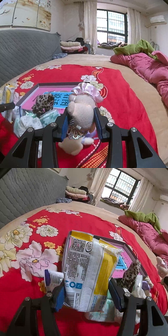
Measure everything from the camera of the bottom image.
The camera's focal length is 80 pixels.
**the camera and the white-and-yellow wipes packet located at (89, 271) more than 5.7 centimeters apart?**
Yes

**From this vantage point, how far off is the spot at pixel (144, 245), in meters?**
0.634 meters

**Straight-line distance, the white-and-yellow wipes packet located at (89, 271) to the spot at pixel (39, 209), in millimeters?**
805 millimeters

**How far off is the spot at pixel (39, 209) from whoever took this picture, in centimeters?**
60.0 centimeters

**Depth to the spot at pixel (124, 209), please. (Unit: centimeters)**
244.5 centimeters

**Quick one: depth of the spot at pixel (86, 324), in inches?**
4.5 inches

